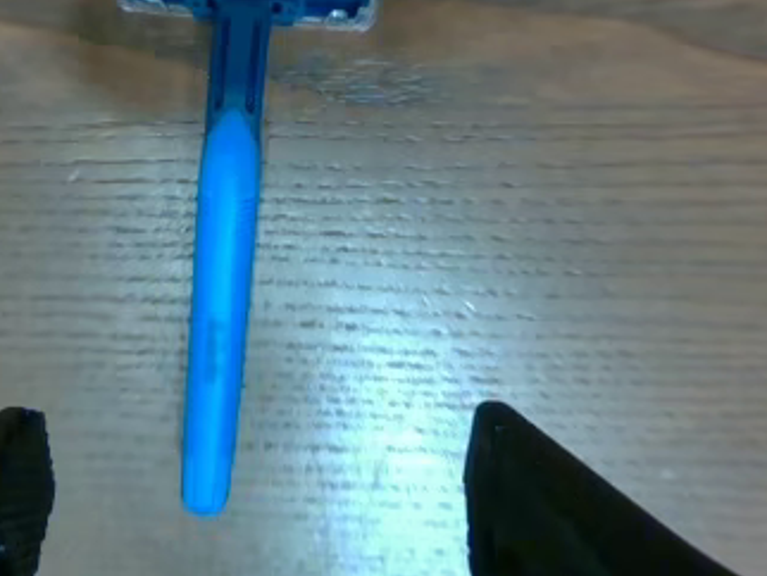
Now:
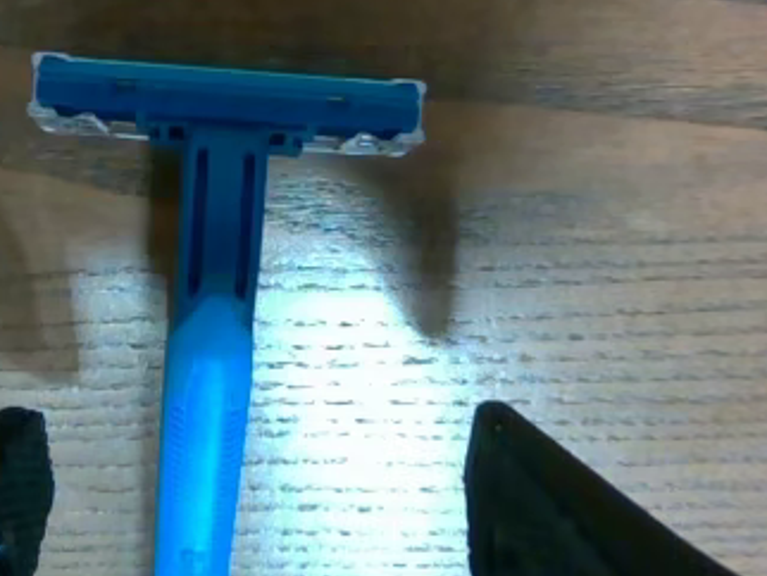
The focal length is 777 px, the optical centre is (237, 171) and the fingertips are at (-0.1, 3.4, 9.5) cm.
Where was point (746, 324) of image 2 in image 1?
[637, 179]
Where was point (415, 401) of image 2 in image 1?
[387, 234]
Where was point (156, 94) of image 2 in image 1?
out of view
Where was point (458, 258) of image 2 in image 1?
[414, 117]
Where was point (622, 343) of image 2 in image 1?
[542, 191]
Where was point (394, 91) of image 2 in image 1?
out of view
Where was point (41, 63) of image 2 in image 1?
out of view
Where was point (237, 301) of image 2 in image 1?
[247, 114]
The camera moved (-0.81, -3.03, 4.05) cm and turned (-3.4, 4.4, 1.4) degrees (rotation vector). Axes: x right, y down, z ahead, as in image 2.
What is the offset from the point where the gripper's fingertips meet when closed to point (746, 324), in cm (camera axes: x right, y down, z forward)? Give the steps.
Match in image 1: (637, 179)
Lens distortion: small
Without the rotation = (637, 179) rotated by (3.4, -4.4, -1.4) degrees = (564, 125)
Parallax in y = 125 - 324 = -199 px
Pixels from centre = 125 - 171 = -46 px
Depth = (focal length · move down - pixels from centre · move ahead) / parallax = (777 · (-3.03) - (-46) · 4.05) / (-199) = (-2354.31 - (-186.3)) / (-199) = -2168.01 / (-199) = 10.9 cm
Right of the camera = (x - centre x) · depth / focal length = (746 - 237) · 10.9 / 777 = 7.1 cm
Down from the camera = (y - centre y) · depth / focal length = (324 - 171) · 10.9 / 777 = 2.1 cm
Offset = (right, down, depth) - fingertips = (7.1, 2.1, 10.9) - (-0.1, 3.4, 9.5) = (7.2, -1.3, 1.4) cm
Would closing now pinch that exact spot? no
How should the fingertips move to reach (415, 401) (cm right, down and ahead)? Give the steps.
Match in image 1: (387, 234)
Lens distortion: small
Without the rotation = (387, 234) rotated by (3.4, -4.4, -1.4) degrees = (326, 184)
Parallax in y = 184 - 401 = -217 px
Pixels from centre = 184 - 171 = 13 px
Depth = (focal length · move down - pixels from centre · move ahead) / parallax = (777 · (-3.03) - 13 · 4.05) / (-217) = (-2354.31 - 52.65) / (-217) = -2406.96 / (-217) = 11.1 cm
Right of the camera = (x - centre x) · depth / focal length = (415 - 237) · 11.1 / 777 = 2.5 cm
Down from the camera = (y - centre y) · depth / focal length = (401 - 171) · 11.1 / 777 = 3.3 cm
Offset = (right, down, depth) - fingertips = (2.5, 3.3, 11.1) - (-0.1, 3.4, 9.5) = (2.6, -0.1, 1.6) cm
Would closing now pinch that exact spot? maybe
